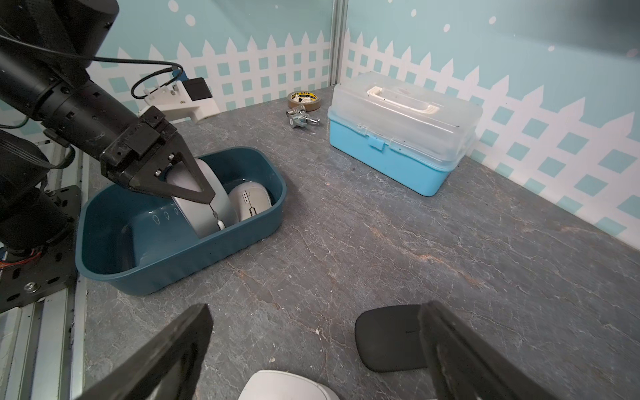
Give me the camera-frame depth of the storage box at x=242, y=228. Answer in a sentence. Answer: In camera coordinates, the storage box at x=242, y=228 has a depth of 281mm.
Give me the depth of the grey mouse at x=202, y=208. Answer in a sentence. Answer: In camera coordinates, the grey mouse at x=202, y=208 has a depth of 279mm.
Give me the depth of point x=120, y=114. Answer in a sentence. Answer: In camera coordinates, point x=120, y=114 has a depth of 220mm.
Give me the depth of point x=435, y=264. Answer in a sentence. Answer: In camera coordinates, point x=435, y=264 has a depth of 325mm.
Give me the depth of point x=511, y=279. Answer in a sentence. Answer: In camera coordinates, point x=511, y=279 has a depth of 314mm.
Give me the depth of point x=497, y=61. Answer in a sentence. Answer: In camera coordinates, point x=497, y=61 has a depth of 453mm.
